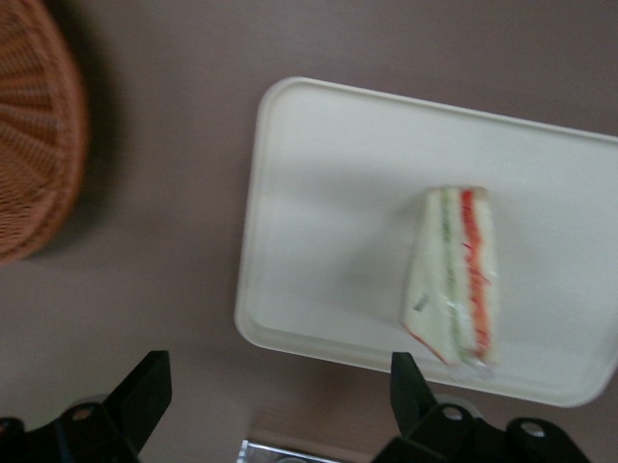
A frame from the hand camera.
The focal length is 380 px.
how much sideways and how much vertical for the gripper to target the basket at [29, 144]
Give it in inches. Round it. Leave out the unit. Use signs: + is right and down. (-9, -4)
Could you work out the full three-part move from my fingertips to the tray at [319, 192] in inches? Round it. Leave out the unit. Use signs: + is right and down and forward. (1, -2, 7)
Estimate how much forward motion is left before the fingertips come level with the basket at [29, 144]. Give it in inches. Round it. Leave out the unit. 8
